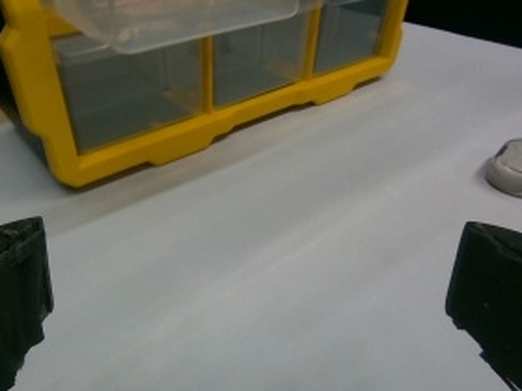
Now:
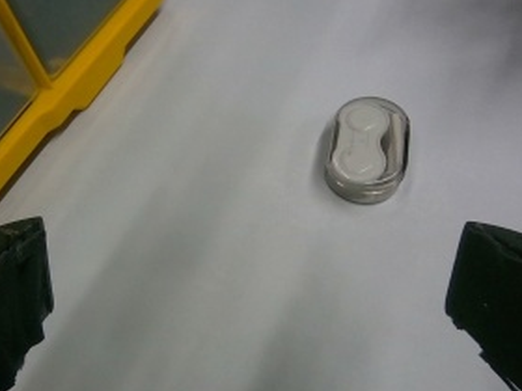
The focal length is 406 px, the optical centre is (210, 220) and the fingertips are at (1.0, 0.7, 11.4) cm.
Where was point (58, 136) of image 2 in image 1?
[296, 111]
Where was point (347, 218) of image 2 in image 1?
[498, 199]
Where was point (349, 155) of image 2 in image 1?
[511, 159]
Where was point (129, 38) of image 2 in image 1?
[359, 80]
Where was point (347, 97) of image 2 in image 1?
[519, 137]
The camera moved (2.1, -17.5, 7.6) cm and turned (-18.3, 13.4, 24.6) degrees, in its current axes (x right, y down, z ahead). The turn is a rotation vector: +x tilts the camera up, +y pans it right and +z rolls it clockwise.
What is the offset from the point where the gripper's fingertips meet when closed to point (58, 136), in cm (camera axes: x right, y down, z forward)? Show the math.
In image 1: (296, 111)
Lens distortion: small
Corrected for the turn = (296, 111) rotated by (18.3, -13.4, -24.6) degrees = (116, -52)
Shift in y = -52 - 136 = -188 px
Pixels from centre = -52 - 220 = -272 px
Depth = (focal length * move down - pixels from centre * move ahead) / shift = (406 * (-17.5) - (-272) * 7.6) / (-188) = (-7105 - (-2067.2)) / (-188) = -5037.8 / (-188) = 26.8 cm
Right of the camera = (x - centre x) * depth / focal length = (58 - 210) * 26.8 / 406 = -10.0 cm
Down from the camera = (y - centre y) * depth / focal length = (136 - 220) * 26.8 / 406 = -5.5 cm
From the fingertips = (right, down, depth) - fingertips = (-10.0, -5.5, 26.8) - (1.0, 0.7, 11.4) = (-11.0, -6.2, 15.4) cm
Between the fingers? no
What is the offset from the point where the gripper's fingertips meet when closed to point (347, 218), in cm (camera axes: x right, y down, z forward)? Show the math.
In image 1: (498, 199)
Lens distortion: small
Corrected for the turn = (498, 199) rotated by (18.3, -13.4, -24.6) degrees = (338, -24)
Shift in y = -24 - 218 = -242 px
Pixels from centre = -24 - 220 = -244 px
Depth = (focal length * move down - pixels from centre * move ahead) / shift = (406 * (-17.5) - (-244) * 7.6) / (-242) = (-7105 - (-1854.4)) / (-242) = -5250.6 / (-242) = 21.7 cm
Right of the camera = (x - centre x) * depth / focal length = (347 - 210) * 21.7 / 406 = 7.3 cm
Down from the camera = (y - centre y) * depth / focal length = (218 - 220) * 21.7 / 406 = -0.1 cm
From the fingertips = (right, down, depth) - fingertips = (7.3, -0.1, 21.7) - (1.0, 0.7, 11.4) = (6.3, -0.8, 10.3) cm
Between the fingers? no
